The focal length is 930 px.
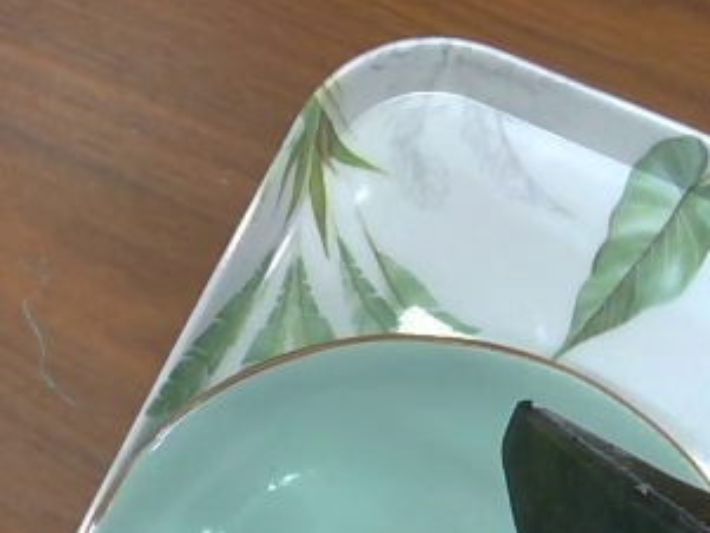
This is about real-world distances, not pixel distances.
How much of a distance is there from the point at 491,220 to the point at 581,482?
18.1cm

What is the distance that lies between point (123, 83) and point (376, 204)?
0.316 feet

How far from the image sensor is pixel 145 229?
0.301 metres

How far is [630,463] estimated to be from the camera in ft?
0.388

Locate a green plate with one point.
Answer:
(416, 512)

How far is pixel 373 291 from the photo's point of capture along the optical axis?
0.953 ft

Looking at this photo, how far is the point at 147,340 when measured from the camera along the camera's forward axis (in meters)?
0.294

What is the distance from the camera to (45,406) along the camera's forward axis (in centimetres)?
29.0

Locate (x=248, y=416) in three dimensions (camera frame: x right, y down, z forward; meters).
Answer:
(-0.031, 0.043, 0.263)

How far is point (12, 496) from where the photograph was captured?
0.285 metres

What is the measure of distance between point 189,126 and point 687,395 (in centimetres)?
17.6

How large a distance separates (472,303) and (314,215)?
5.6cm

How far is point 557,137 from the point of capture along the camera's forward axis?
298 mm

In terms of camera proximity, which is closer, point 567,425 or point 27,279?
point 567,425

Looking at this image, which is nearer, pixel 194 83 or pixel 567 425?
pixel 567 425

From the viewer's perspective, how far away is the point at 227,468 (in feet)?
0.868

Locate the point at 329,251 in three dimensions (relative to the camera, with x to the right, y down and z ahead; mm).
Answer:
(-9, -5, 294)
